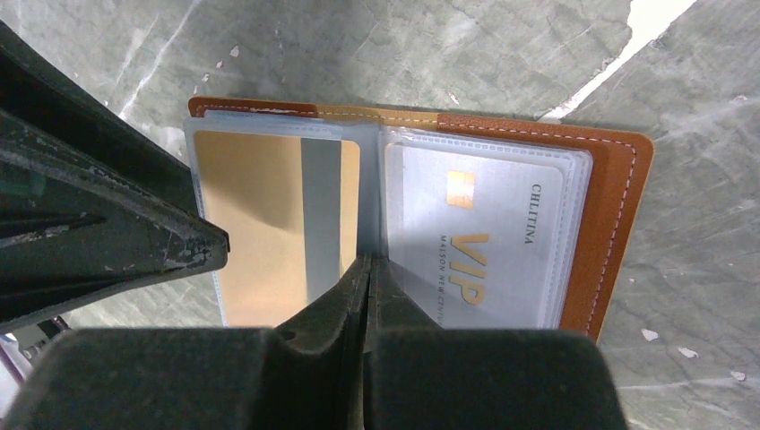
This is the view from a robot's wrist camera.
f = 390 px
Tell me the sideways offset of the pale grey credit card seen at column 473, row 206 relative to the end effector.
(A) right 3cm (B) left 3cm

A

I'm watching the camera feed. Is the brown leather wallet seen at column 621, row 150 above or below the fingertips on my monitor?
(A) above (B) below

A

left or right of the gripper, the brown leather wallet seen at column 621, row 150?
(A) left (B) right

B

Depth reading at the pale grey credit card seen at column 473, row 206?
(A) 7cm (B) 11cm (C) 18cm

B

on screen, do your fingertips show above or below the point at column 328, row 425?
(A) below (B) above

B

